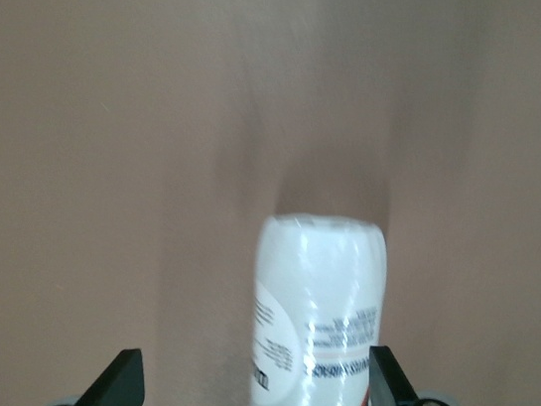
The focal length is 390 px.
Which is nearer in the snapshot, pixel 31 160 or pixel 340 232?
pixel 340 232

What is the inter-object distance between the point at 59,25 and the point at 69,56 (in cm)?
2.2

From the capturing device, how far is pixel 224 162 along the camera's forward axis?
10.57 inches

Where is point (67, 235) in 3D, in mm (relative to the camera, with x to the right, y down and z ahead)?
(-150, 24, 285)

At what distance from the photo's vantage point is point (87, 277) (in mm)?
286

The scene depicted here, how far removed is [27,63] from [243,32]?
6.21 inches

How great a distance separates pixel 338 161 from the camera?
261 millimetres

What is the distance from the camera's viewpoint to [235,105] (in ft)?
0.875

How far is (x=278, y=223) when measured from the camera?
215 millimetres

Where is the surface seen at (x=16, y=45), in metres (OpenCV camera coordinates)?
(-0.182, -0.113, 0.281)

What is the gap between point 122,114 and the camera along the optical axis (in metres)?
0.275

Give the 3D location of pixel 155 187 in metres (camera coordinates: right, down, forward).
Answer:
(-0.081, -0.011, 0.275)

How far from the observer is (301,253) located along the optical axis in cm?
19.8

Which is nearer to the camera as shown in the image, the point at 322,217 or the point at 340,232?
the point at 340,232

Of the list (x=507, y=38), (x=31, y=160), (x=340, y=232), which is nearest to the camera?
(x=340, y=232)

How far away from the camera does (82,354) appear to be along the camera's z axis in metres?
0.289

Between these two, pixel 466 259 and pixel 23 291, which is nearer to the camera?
pixel 466 259

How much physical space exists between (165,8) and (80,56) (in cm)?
6.9

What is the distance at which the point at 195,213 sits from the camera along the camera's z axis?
0.893 feet

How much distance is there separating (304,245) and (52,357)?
0.228m

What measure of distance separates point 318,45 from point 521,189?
0.167 m

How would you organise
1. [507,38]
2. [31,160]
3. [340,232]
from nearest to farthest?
[340,232], [507,38], [31,160]

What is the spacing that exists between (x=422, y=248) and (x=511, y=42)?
5.75 inches
